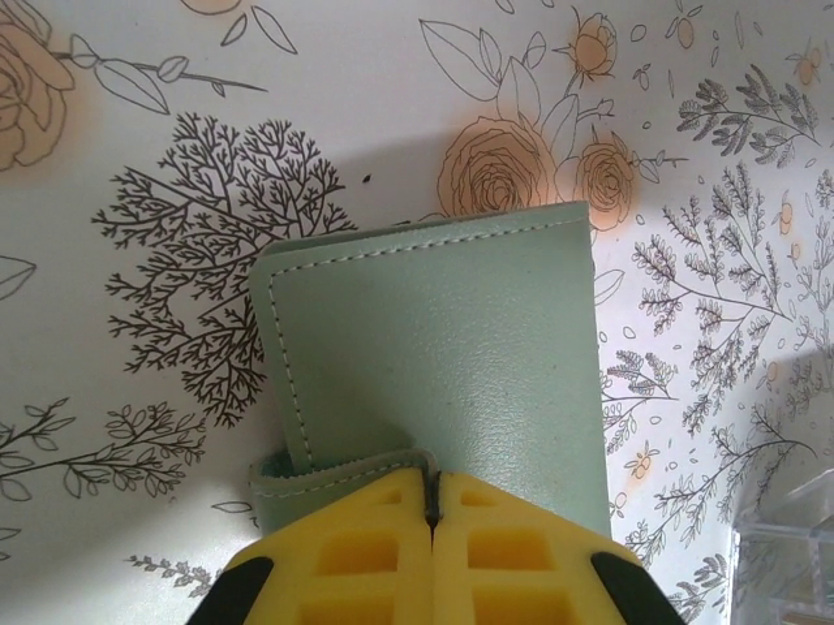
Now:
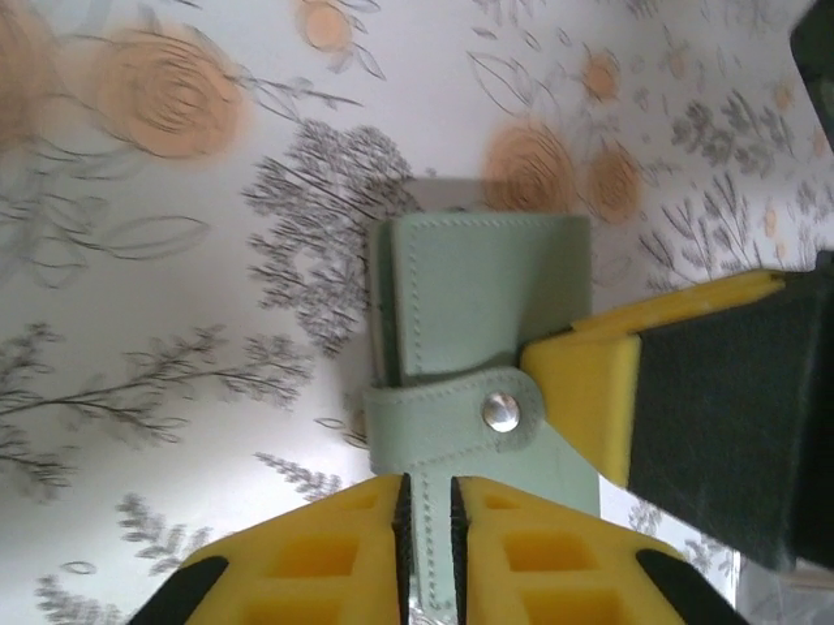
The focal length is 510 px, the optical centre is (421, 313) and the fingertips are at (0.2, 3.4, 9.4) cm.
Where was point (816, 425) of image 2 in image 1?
out of view
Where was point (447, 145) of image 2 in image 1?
[388, 140]
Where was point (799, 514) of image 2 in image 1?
out of view
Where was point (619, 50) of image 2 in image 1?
[616, 13]
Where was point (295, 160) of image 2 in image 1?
[166, 169]
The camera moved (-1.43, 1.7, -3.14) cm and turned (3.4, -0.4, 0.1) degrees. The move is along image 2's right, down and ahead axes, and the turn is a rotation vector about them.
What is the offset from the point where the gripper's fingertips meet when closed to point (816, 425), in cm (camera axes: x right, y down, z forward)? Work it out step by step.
In image 1: out of view, so can't triangulate
Estimated depth ~ 9.2 cm
Right of the camera ~ 7.3 cm
Down from the camera ~ 2.1 cm
From the fingertips = (right, down, depth) - fingertips = (7.3, 2.1, 9.2) - (0.2, 3.4, 9.4) = (7.1, -1.3, -0.2) cm
Would closing now pinch that exact spot? no
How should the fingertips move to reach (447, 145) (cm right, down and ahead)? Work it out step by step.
In image 1: (388, 140)
Lens distortion: small
Without the rotation = (388, 140) rotated by (-3.4, 0.4, -0.1) degrees = (392, 173)
Parallax in x = 392 - 447 = -55 px
Pixels from centre = 392 - 421 = -29 px
Depth = (focal length * move right - pixels from centre * move ahead) / parallax = (510 * (-1.43) - (-29) * (-3.14)) / (-55) = (-729.3 - 91.06) / (-55) = -820.36 / (-55) = 14.9 cm
Right of the camera = (x - centre x) * depth / focal length = (447 - 421) * 14.9 / 510 = 0.8 cm
Down from the camera = (y - centre y) * depth / focal length = (145 - 313) * 14.9 / 510 = -4.9 cm
From the fingertips = (right, down, depth) - fingertips = (0.8, -4.9, 14.9) - (0.2, 3.4, 9.4) = (0.6, -8.3, 5.5) cm
Would closing now pinch that exact spot? no
